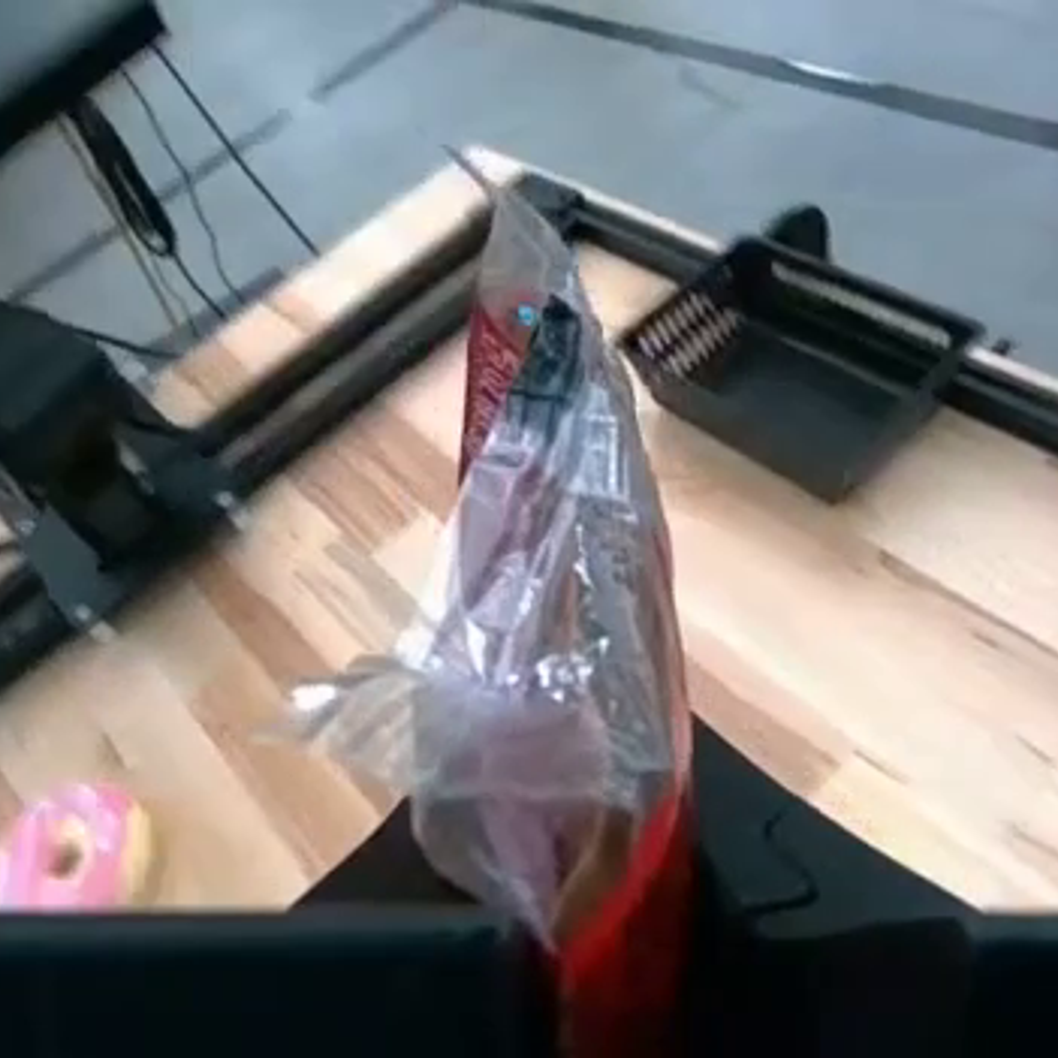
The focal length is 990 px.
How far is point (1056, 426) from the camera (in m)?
0.478
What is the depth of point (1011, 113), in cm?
208.1
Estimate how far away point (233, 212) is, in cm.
274.3
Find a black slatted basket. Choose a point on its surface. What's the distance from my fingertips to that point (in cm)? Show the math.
Where the fingertips would meet: pixel (579, 715), depth ≈ 10.9 cm
Black slatted basket: pixel (794, 357), depth ≈ 57.0 cm
Ahead = object depth - fingertip depth = 57.0 - 10.9 = 46.1 cm
Right of the fingertips ≈ 17.0 cm
Down from the fingertips ≈ -12.9 cm
Straight-line distance = √(ahead² + right² + down²) = √(46.1² + 17.0² + (-12.9)²) = 50.8 cm
